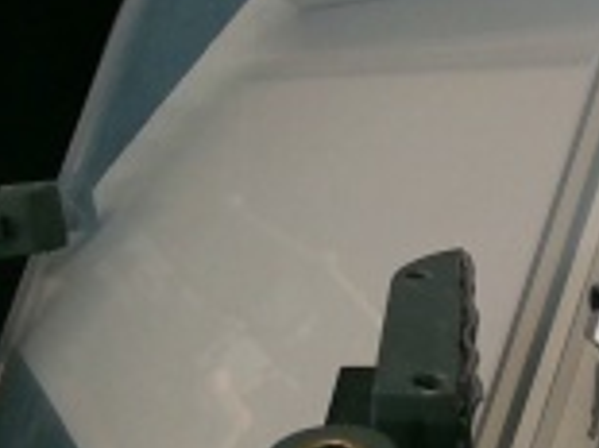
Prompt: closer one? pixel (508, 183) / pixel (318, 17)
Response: pixel (508, 183)

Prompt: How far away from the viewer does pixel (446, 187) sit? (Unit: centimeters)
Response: 19.0

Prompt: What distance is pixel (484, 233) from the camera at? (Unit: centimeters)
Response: 16.8

